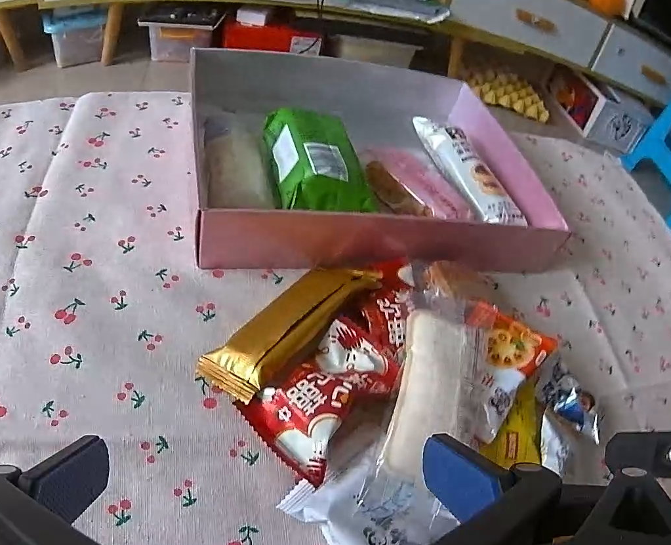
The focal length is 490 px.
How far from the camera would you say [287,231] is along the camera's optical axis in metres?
0.258

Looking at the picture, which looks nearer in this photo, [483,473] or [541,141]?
[483,473]

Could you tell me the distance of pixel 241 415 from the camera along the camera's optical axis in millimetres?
217

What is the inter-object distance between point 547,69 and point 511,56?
15.0 cm

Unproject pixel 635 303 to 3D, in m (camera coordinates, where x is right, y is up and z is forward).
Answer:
(0.259, -0.019, 0.361)

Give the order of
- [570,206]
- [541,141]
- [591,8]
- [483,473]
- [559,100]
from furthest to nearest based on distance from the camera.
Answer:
1. [559,100]
2. [591,8]
3. [541,141]
4. [570,206]
5. [483,473]

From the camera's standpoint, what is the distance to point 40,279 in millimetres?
239

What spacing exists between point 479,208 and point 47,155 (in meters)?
0.316

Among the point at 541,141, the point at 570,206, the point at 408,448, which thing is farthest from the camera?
the point at 541,141

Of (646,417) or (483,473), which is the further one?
(646,417)

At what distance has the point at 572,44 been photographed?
1.108 metres

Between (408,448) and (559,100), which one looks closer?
(408,448)

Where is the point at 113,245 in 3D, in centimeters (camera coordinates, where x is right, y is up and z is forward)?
(-12.9, 1.8, 26.6)

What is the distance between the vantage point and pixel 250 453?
20.7 centimetres

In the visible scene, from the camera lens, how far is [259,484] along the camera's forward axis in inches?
7.84

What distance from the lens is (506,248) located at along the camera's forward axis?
313 millimetres

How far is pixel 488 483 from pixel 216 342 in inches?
6.78

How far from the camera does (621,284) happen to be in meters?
0.372

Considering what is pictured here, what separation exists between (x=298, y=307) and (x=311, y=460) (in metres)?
0.079

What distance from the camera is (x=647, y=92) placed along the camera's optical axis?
1.227 meters

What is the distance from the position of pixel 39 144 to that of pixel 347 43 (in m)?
0.944

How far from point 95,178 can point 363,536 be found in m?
0.274

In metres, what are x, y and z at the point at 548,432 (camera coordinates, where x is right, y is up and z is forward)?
(0.115, -0.080, 0.230)
